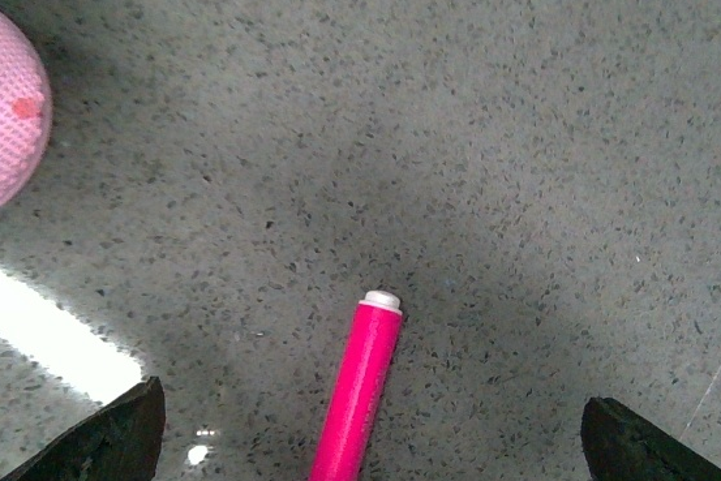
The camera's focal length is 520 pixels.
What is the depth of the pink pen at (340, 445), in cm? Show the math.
Actual span ~ 1.4 cm
Opposite edges: (320, 440), (363, 452)
Span in the image = sqrt((363 - 320)**2 + (452 - 440)**2) = 45 px
Distance from the camera = focal length * actual span / span in the image = 520 * 1.4 / 45 = 16.2 cm
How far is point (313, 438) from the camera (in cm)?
17.3
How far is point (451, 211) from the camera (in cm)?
18.8
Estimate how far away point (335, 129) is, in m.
0.182
